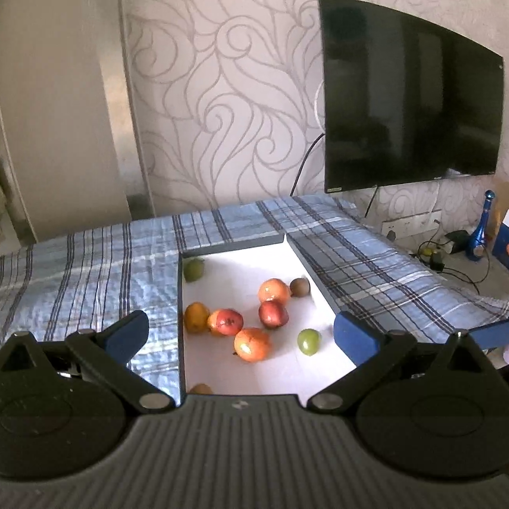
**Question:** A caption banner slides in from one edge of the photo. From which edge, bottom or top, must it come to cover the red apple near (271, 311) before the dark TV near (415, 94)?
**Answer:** Bottom

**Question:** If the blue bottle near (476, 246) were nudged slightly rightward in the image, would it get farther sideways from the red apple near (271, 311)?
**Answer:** Yes

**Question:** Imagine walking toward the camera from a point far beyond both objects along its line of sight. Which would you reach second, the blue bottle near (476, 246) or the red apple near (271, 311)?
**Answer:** The red apple

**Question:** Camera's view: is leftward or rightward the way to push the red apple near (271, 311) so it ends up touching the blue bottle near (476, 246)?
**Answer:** Rightward

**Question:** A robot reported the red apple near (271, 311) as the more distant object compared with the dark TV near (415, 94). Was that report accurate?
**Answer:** No

